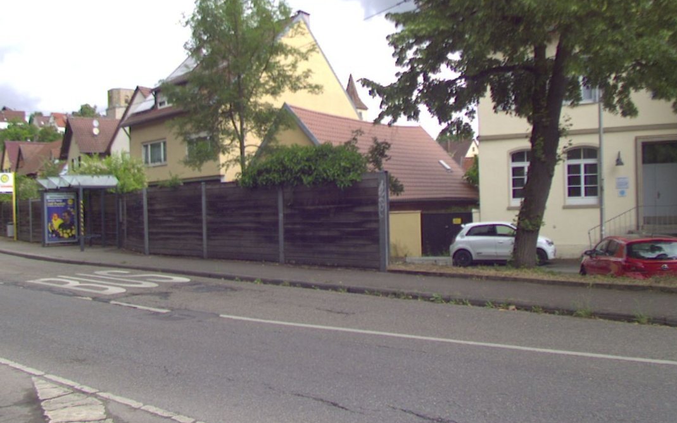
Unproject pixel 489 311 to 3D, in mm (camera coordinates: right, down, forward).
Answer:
(2129, 1387, 9287)

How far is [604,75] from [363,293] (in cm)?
804

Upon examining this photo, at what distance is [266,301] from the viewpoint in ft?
35.5

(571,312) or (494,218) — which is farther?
(494,218)

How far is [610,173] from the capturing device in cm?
2427

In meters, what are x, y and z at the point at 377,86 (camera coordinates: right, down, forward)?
(0.90, -2.89, 15.22)

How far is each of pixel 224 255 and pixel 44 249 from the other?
40.1ft

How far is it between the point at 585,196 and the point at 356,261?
14095mm

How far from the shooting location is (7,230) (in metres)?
30.3

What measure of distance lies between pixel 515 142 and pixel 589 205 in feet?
11.4

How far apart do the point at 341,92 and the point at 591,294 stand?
32.2m

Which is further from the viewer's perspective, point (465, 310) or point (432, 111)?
point (432, 111)

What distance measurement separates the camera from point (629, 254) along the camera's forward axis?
1426 centimetres

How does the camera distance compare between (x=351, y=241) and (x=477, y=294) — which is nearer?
(x=477, y=294)

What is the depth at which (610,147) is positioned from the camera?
955 inches

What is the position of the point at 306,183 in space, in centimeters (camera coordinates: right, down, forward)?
(-74, -62, 1434)

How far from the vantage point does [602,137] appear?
21876 millimetres

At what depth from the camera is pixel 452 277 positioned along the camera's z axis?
12395 millimetres

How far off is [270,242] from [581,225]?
13.9 meters

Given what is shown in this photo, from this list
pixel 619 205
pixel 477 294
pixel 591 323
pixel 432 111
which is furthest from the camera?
pixel 619 205

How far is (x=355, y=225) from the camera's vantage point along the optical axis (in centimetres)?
1385

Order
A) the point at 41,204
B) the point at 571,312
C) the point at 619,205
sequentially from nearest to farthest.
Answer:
the point at 571,312, the point at 619,205, the point at 41,204

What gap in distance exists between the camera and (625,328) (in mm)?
8090
